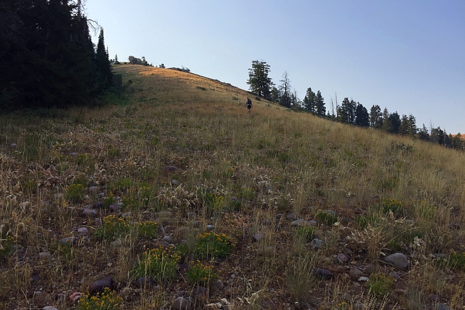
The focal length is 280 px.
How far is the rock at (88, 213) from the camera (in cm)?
418.4
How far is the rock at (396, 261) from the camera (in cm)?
349.2
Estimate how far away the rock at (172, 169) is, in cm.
658.2
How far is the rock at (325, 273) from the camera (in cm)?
320.5
